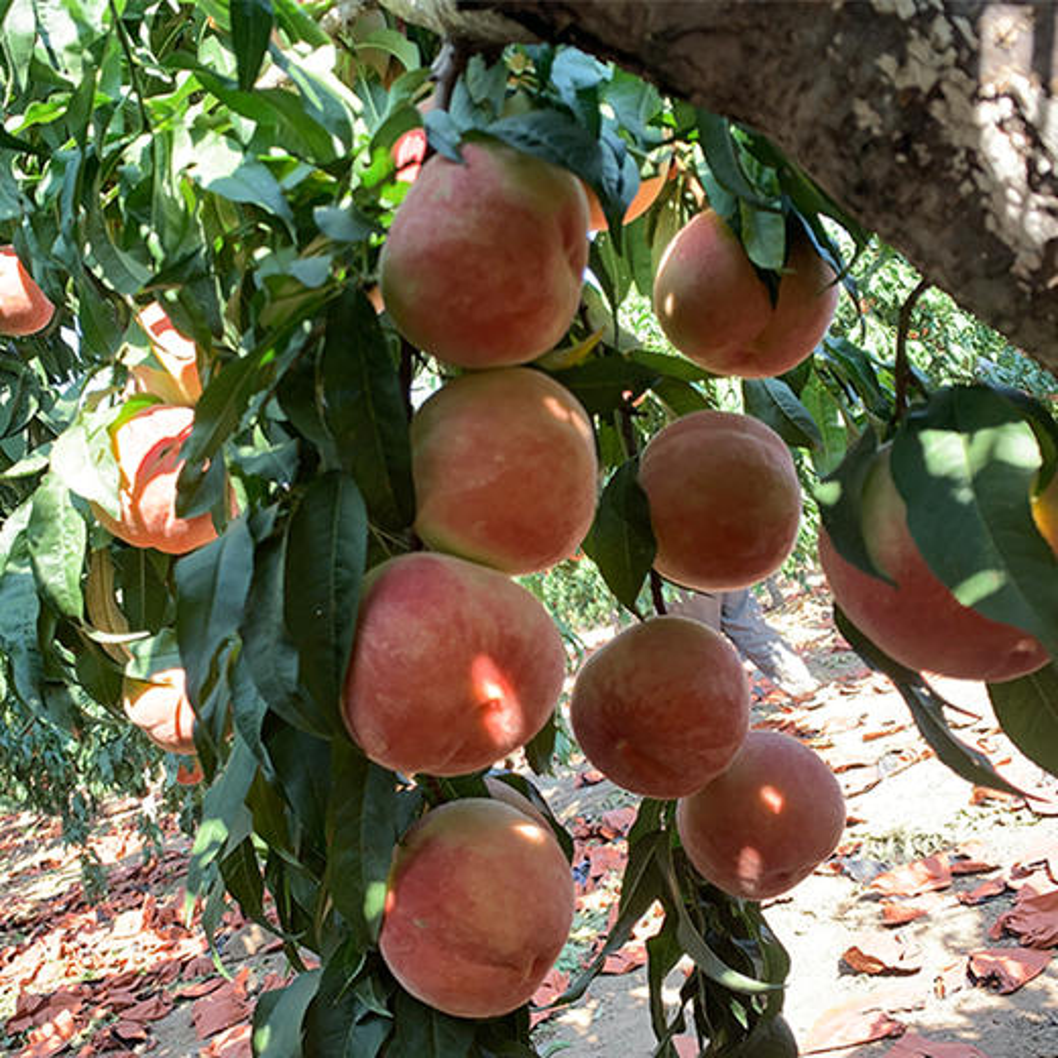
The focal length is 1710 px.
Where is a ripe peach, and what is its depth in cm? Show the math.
Position in the image: (918, 599)
Endpoints: (820, 530), (997, 680)
Apparent span = √((997 - 820)² + (680 - 530)²) = 232 px
Physical span ≈ 8.5 cm
Depth = focal length · physical span / apparent span = 1710 · 8.5 / 232 = 62.7 cm
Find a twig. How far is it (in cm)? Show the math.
Position in the image: (902, 348)
Endpoints: (896, 420), (920, 279)
Apparent span = √((920 - 896)² + (420 - 279)²) = 143 px
Physical span ≈ 5.5 cm
Depth = focal length · physical span / apparent span = 1710 · 5.5 / 143 = 65.8 cm
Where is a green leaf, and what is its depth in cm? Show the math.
Position in the image: (324, 582)
Endpoints: (324, 713), (332, 471)
Apparent span = √((332 - 324)² + (713 - 471)²) = 242 px
Physical span ≈ 8.9 cm
Depth = focal length · physical span / apparent span = 1710 · 8.9 / 242 = 62.9 cm
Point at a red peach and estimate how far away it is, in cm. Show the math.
Position in the image: (487, 257)
Endpoints: (444, 361), (527, 155)
Apparent span = √((527 - 444)² + (361 - 155)²) = 222 px
Physical span ≈ 8.3 cm
Depth = focal length · physical span / apparent span = 1710 · 8.3 / 222 = 63.9 cm
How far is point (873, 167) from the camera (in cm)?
53.6
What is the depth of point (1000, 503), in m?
0.581
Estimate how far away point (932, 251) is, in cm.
53.7
